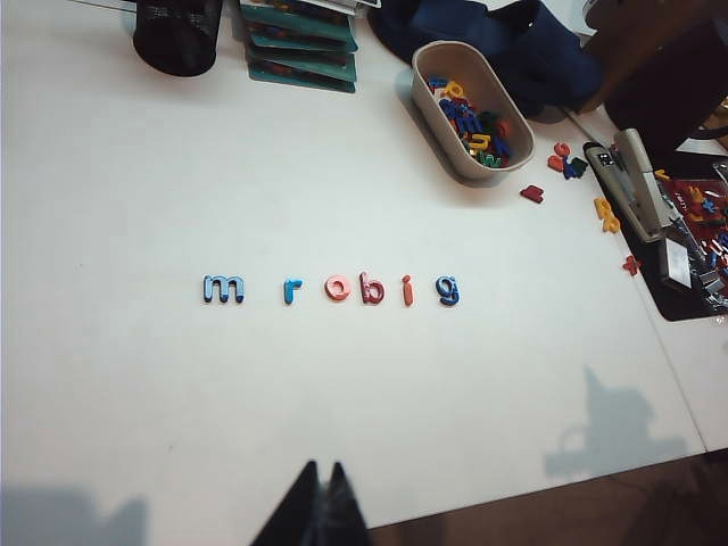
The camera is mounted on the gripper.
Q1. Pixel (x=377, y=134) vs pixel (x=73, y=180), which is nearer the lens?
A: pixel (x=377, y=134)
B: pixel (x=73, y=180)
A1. B: pixel (x=73, y=180)

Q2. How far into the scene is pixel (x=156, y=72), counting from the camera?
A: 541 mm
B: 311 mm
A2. A: 541 mm

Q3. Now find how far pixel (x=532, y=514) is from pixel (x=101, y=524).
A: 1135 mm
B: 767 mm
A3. A: 1135 mm

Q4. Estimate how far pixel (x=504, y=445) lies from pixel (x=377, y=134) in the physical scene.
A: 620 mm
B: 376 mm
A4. B: 376 mm

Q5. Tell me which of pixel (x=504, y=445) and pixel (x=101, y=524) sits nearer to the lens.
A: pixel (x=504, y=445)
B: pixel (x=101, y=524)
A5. B: pixel (x=101, y=524)

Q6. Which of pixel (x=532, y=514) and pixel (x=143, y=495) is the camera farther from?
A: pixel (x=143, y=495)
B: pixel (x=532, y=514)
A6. B: pixel (x=532, y=514)

